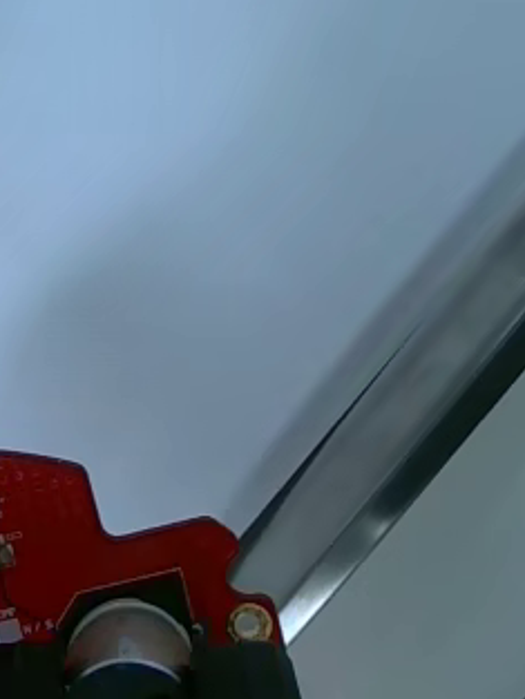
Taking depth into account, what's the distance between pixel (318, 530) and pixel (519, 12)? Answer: 151 mm
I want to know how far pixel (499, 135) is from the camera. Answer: 252 mm
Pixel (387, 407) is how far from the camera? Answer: 242 mm
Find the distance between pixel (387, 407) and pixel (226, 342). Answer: 45 mm
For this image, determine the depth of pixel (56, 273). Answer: 221 mm
